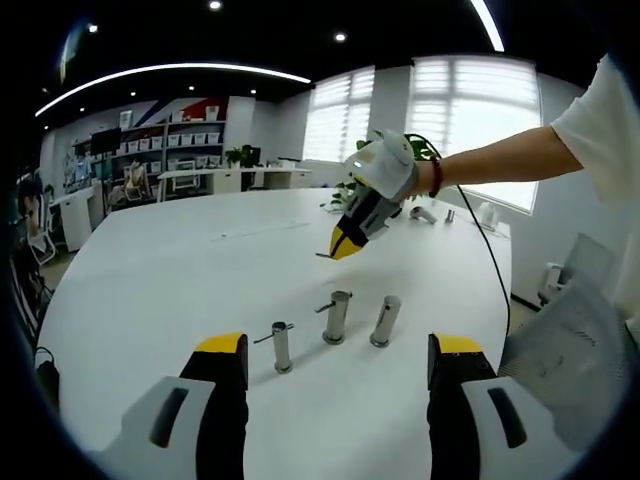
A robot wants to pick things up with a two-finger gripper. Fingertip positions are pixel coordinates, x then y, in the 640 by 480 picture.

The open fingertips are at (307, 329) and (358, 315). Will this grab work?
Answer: Yes

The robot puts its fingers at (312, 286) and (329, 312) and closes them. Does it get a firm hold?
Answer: No

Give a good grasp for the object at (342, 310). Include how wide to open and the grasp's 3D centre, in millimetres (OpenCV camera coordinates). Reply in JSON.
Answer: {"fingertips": [[300, 337], [352, 301]], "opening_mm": 87, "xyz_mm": [-5, 81, 222]}

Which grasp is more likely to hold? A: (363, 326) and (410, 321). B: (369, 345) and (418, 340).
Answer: A

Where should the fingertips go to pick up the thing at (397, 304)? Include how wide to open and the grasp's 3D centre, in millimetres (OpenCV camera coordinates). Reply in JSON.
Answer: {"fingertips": [[365, 314], [406, 328]], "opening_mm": 50, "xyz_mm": [59, 88, 224]}

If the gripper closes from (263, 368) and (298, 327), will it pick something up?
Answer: Yes

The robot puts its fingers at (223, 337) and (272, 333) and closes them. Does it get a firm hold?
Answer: No

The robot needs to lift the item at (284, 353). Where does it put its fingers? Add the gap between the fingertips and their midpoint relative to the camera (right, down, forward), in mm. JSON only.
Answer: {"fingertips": [[257, 339], [309, 355]], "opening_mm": 53, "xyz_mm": [-48, 96, 175]}

